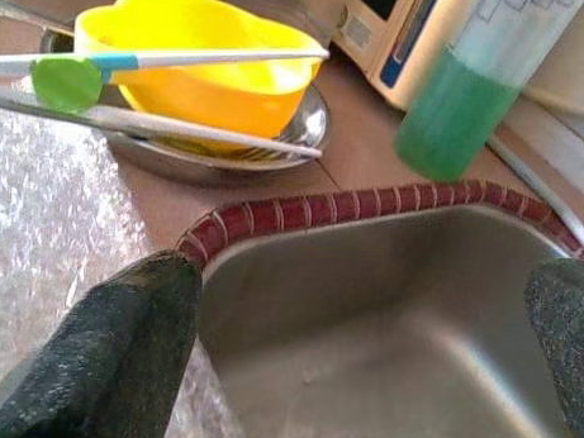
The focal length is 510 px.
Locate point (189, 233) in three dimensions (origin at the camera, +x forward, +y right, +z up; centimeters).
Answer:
(24.9, -4.9, -0.7)

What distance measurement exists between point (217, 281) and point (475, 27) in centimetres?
22.1

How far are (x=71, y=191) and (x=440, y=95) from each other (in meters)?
0.24

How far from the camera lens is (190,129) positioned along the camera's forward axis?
246mm

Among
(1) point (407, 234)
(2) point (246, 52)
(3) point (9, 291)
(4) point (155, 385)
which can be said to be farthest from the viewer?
(1) point (407, 234)

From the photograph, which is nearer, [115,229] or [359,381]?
[115,229]

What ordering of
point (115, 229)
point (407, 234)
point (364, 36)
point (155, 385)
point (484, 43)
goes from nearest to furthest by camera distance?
1. point (155, 385)
2. point (115, 229)
3. point (484, 43)
4. point (407, 234)
5. point (364, 36)

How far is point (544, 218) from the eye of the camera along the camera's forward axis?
395mm

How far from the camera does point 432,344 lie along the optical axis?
0.45 m

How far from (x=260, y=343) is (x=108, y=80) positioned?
0.21 meters

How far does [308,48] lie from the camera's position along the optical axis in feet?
1.04

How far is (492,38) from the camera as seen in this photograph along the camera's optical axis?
12.20 inches

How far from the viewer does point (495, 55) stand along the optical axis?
0.31 m

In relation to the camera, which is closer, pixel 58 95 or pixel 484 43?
pixel 58 95

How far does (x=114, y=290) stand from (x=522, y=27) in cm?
30.3

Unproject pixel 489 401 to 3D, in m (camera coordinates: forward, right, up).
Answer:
(0.428, 0.173, -0.160)

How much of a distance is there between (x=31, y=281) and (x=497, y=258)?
13.42 inches

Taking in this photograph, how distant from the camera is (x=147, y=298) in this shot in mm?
77

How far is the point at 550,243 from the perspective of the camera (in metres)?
0.38

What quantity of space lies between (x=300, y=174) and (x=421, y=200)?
97 millimetres

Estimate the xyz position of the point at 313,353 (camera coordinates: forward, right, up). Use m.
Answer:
(0.402, 0.017, -0.108)

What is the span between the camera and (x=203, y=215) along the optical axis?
263mm
